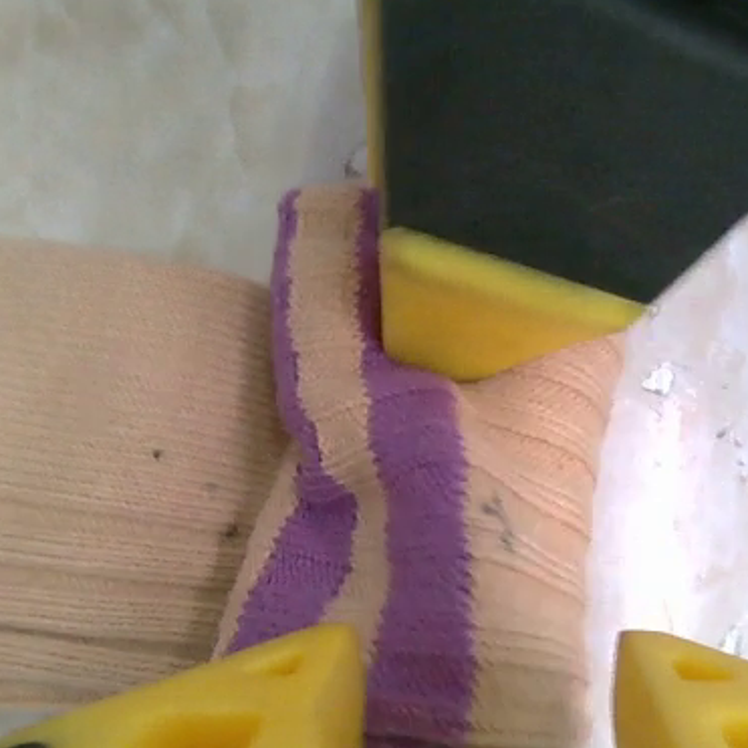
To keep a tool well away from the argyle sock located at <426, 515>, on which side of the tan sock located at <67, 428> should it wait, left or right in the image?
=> Left.
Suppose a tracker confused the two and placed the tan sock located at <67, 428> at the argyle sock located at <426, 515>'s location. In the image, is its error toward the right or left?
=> Right.
